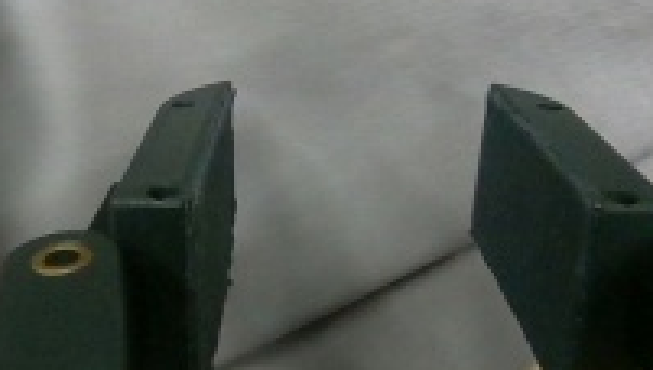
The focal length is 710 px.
Prompt: What is the depth value of the surface at [505, 56]? (in m)
Response: 0.143 metres

Prompt: In this photo, does the surface at [102, 124] lie less than 0.08 metres from the point the shot was taken from?
Response: No

Prompt: Estimate how far from the lens the surface at [73, 180] is. (in m)
Response: 0.125 metres

Prompt: Camera distance of the surface at [524, 186]? (in m)
Response: 0.086 metres

Prompt: How far away does the surface at [397, 76] sit from the point where this was shot? (in m)
Response: 0.140 metres

Prompt: Checking: how far is the surface at [628, 69] from my camera right now? (in m)
Response: 0.143 metres

